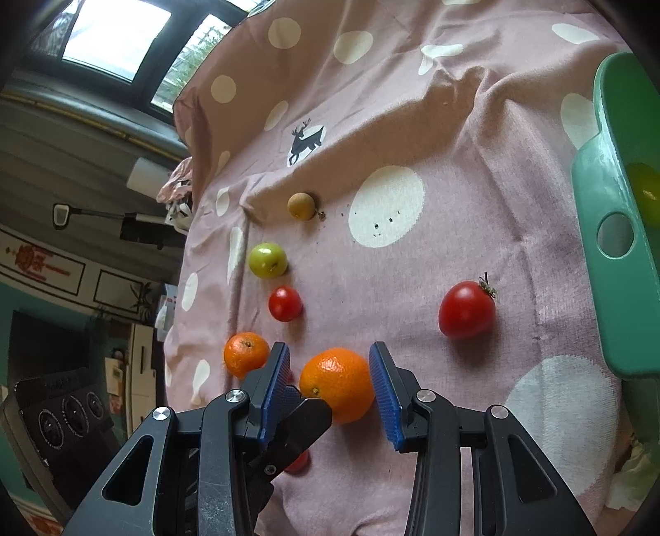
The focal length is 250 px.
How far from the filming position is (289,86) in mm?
358

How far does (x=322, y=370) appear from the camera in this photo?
12.9 centimetres

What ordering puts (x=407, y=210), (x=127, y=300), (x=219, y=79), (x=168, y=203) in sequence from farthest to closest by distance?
(x=127, y=300)
(x=168, y=203)
(x=219, y=79)
(x=407, y=210)

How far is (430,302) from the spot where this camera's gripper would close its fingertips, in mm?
63

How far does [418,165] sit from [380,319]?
11.7cm

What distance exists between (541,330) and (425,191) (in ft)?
0.38

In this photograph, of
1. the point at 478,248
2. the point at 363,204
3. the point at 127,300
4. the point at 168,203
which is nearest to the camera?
the point at 478,248

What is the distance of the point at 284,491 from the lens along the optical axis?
5.03 inches

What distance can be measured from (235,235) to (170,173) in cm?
96.8

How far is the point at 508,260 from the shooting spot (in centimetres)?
10.7

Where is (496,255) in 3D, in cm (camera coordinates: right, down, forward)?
(8.9, -1.5, 11.4)

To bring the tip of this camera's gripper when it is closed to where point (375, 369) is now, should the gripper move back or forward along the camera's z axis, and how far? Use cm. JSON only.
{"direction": "back", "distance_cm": 2.5}

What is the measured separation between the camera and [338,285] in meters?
0.19

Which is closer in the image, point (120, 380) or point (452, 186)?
point (452, 186)

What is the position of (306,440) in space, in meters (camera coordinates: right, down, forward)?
(-0.009, 0.064, 0.090)

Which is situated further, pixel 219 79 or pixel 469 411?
pixel 219 79

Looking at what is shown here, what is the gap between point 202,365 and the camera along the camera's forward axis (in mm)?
310

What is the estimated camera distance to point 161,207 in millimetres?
1126

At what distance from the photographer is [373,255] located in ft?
0.58

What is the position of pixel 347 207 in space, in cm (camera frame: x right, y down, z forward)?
(1.6, -6.3, 20.7)

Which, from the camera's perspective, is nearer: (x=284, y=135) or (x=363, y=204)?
(x=363, y=204)

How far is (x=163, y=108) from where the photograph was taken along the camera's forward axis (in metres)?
0.86

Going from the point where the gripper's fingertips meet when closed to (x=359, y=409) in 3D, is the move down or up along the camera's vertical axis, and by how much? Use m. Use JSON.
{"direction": "down", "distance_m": 0.031}

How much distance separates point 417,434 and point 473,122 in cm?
16.3

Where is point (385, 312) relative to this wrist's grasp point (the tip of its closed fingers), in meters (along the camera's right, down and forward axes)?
(0.034, -0.018, 0.028)

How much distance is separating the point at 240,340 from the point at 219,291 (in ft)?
0.42

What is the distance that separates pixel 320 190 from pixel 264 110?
0.34 meters
